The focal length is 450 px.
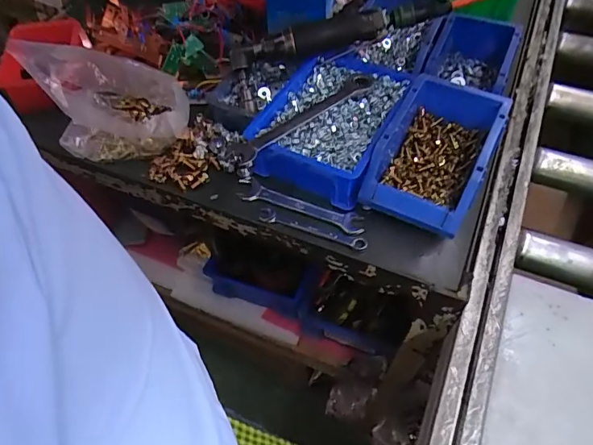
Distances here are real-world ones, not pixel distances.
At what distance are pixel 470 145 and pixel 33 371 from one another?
1.686ft

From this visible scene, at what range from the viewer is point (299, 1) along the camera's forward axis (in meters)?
0.619

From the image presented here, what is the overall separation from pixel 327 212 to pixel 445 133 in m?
0.183

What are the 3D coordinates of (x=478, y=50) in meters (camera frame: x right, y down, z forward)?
(0.258, -0.243, 0.635)

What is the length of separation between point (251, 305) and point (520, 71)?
2.002ft

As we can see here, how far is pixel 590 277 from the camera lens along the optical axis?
50.3 cm

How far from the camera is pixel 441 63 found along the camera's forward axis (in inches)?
24.74

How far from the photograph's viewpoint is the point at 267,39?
57.1cm

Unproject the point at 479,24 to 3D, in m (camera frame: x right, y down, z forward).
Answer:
(0.247, -0.266, 0.606)

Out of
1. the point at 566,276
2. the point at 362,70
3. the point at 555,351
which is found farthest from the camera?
the point at 362,70

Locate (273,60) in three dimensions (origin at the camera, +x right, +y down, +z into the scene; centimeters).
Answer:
(-3.1, -21.5, 60.0)

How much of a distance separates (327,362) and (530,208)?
21.28 inches

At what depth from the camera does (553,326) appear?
17.77 inches

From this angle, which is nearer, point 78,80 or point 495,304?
point 495,304

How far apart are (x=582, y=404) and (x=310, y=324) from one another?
1.485 feet

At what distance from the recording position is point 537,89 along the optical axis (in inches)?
25.75

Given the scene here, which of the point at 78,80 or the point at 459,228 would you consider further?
the point at 78,80

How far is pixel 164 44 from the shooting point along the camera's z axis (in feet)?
2.063

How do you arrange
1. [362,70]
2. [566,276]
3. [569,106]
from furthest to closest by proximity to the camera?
1. [569,106]
2. [362,70]
3. [566,276]

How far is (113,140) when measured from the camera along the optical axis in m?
0.567

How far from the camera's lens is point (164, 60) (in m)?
0.656

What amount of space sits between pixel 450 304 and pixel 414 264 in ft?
0.176
